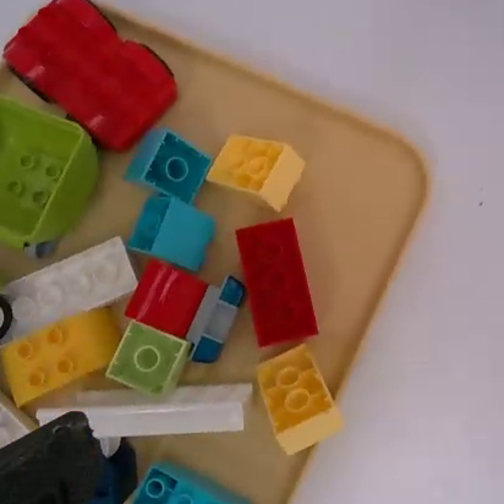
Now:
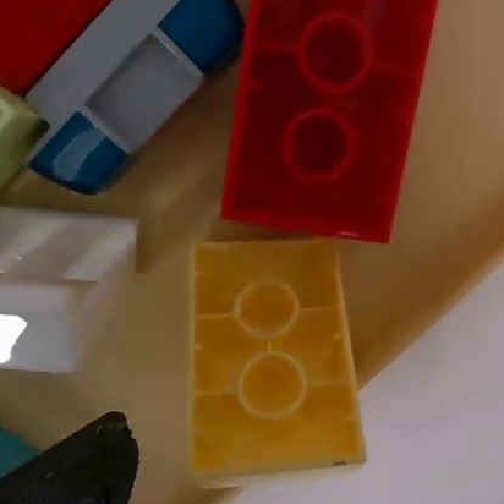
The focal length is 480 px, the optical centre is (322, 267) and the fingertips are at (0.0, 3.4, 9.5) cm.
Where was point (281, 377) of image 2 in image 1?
[301, 398]
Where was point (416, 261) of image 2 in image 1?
[345, 339]
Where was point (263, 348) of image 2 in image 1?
[292, 390]
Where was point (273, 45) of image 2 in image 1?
[257, 288]
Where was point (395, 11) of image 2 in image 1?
[290, 259]
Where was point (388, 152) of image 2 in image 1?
[307, 302]
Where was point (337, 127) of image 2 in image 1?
[288, 302]
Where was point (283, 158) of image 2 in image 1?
[274, 320]
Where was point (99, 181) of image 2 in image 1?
[215, 356]
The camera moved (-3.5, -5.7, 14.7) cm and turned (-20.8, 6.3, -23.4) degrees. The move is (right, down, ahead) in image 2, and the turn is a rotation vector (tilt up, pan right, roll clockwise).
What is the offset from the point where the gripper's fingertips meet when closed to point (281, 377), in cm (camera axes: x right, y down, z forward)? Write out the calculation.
In image 1: (301, 398)
Lens distortion: small
With the camera's turn undone = (301, 398) rotated by (20.8, -6.3, 23.4) degrees = (235, 196)
Parallax in y = 196 − 377 = -181 px
Pixels from centre = 196 − 267 = -71 px
Depth = (focal length × move down − pixels from centre × move ahead) / parallax = (480 × (-5.7) − (-71) × 14.7) / (-181) = (-2736 − (-1043.7)) / (-181) = -1692.3 / (-181) = 9.3 cm
Right of the camera = (x − centre x) × depth / focal length = (281 − 322) × 9.3 / 480 = -0.8 cm
Down from the camera = (y − centre y) × depth / focal length = (377 − 267) × 9.3 / 480 = 2.1 cm
Offset = (right, down, depth) − fingertips = (-0.8, 2.1, 9.3) − (0.0, 3.4, 9.5) = (-0.8, -1.3, -0.2) cm
Between the fingers? maybe
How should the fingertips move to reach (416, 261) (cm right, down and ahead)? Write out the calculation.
In image 1: (345, 339)
Lens distortion: small
With the camera's turn undone = (345, 339) rotated by (20.8, -6.3, 23.4) degrees = (298, 160)
Parallax in x = 298 − 416 = -118 px
Pixels from centre = 298 − 322 = -24 px
Depth = (focal length × move right − pixels from centre × move ahead) / parallax = (480 × (-3.5) − (-24) × 14.7) / (-118) = (-1680 − (-352.8)) / (-118) = -1327.2 / (-118) = 11.2 cm
Right of the camera = (x − centre x) × depth / focal length = (416 − 322) × 11.2 / 480 = 2.2 cm
Down from the camera = (y − centre y) × depth / focal length = (261 − 267) × 11.2 / 480 = -0.1 cm
Offset = (right, down, depth) − fingertips = (2.2, -0.1, 11.2) − (0.0, 3.4, 9.5) = (2.2, -3.5, 1.7) cm
Between the fingers? no
